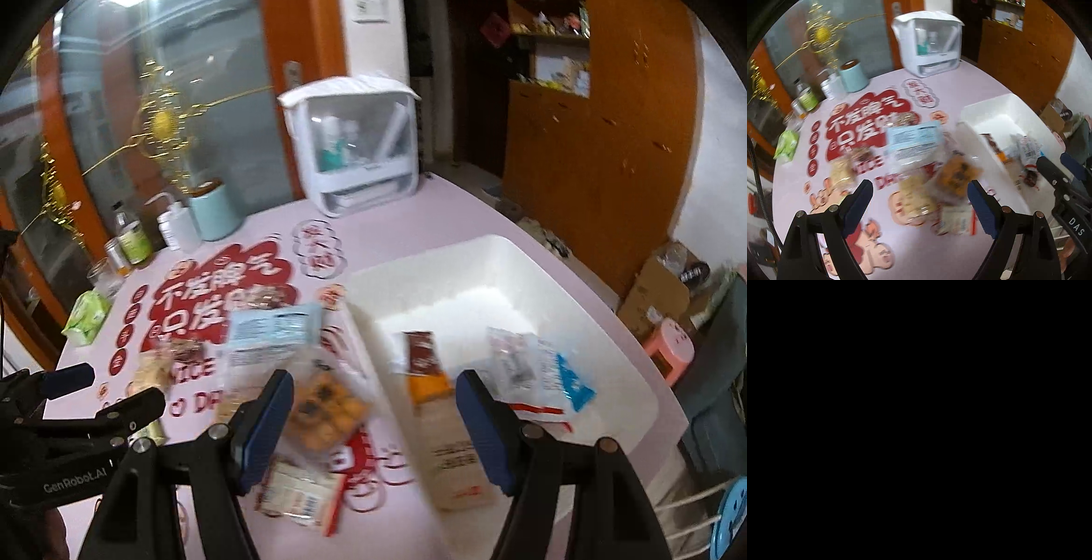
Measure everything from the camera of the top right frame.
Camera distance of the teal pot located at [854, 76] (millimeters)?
461 mm from the camera.
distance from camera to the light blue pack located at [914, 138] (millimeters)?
Somewhere near 324 mm.
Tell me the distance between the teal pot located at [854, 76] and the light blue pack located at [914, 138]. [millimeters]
It comes to 406 mm.
